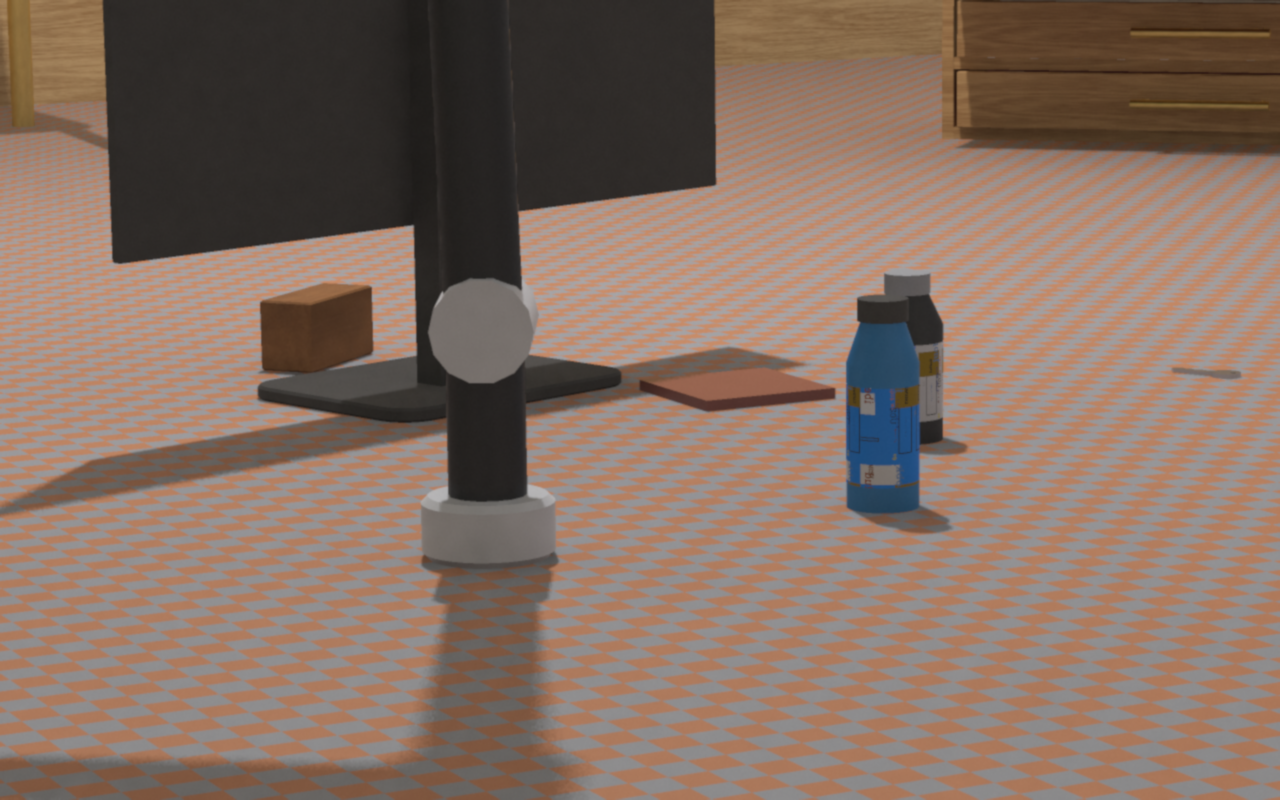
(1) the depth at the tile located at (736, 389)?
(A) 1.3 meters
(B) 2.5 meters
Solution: B
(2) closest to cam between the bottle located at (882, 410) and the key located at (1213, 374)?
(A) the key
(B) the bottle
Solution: B
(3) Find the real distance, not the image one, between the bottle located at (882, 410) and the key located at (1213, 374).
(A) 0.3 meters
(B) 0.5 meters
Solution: B
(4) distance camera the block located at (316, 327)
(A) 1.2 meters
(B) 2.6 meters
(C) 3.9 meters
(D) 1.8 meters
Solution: B
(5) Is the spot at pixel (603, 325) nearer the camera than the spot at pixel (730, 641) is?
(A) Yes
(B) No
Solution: B
